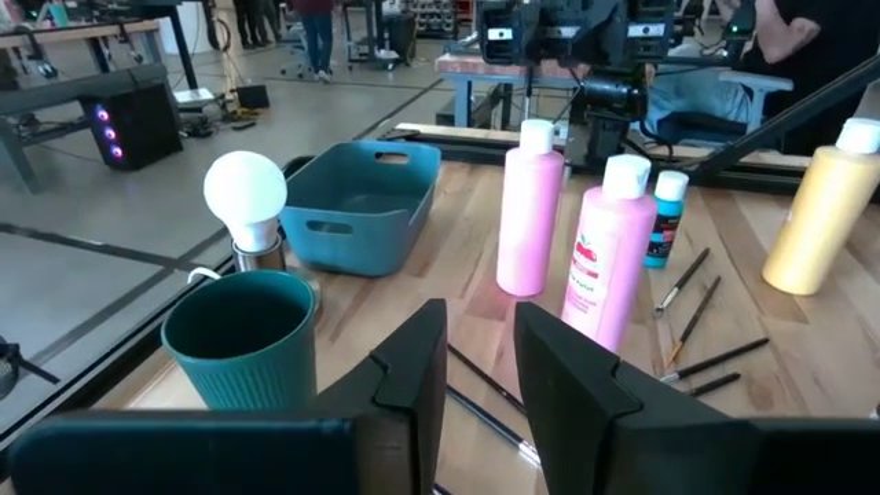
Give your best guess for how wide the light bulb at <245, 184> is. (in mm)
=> 55 millimeters.
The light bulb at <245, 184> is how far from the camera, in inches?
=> 12.6 inches.
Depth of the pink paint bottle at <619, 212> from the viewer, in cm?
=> 28.9 centimeters.
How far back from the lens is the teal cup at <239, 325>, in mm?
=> 289 millimeters.
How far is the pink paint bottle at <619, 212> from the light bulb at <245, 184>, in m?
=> 0.261 meters.
